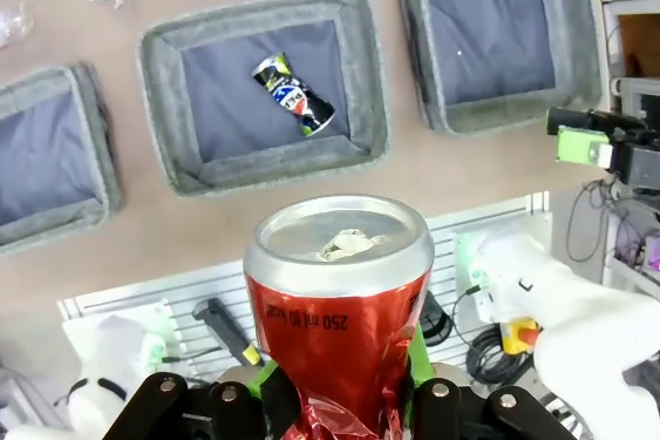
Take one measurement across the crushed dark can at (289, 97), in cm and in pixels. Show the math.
Real size ~ 4.0 cm
Opposite edges: (281, 105), (305, 84)
Apparent size = sqrt((305 - 281)**2 + (105 - 84)**2) = 32 px
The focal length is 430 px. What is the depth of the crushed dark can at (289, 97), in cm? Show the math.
Depth = focal length * real size / apparent size = 430 * 4.0 / 32 = 53.8 cm
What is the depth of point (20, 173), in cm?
50.9
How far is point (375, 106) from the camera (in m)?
0.55
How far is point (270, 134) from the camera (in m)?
0.56
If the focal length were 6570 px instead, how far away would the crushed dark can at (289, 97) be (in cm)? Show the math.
Depth = focal length * real size / apparent size = 6570 * 4.0 / 32 = 821.2 cm
